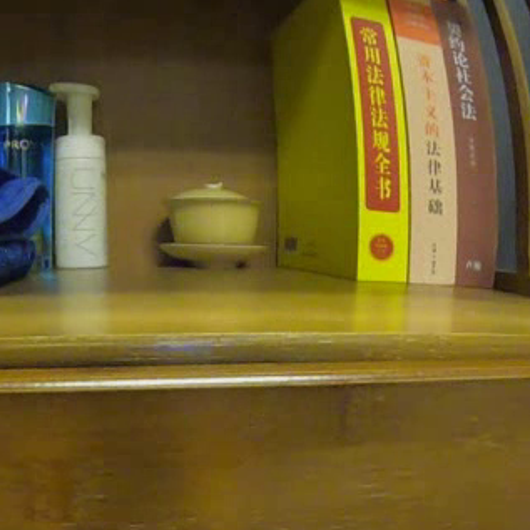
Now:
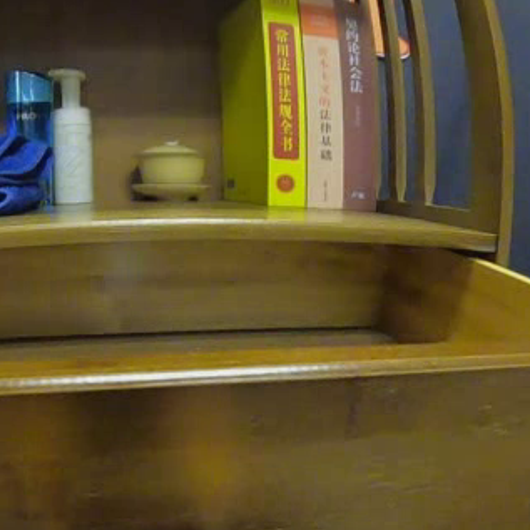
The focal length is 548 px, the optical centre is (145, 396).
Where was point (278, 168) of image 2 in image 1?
[372, 223]
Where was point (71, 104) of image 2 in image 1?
[79, 130]
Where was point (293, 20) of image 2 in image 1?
[382, 17]
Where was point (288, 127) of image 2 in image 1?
[385, 165]
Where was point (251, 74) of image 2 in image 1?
[326, 92]
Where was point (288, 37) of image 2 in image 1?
[378, 39]
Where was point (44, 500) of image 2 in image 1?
moved
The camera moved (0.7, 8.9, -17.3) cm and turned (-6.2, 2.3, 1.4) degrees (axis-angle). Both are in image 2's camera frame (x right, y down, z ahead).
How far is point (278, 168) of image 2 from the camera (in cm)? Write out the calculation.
Match in image 1: (372, 223)
Lens distortion: too large to triangulate
Estimated depth ≈ 51.6 cm
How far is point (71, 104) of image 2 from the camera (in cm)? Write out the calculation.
Match in image 1: (79, 130)
Lens distortion: too large to triangulate
Estimated depth ≈ 58.8 cm
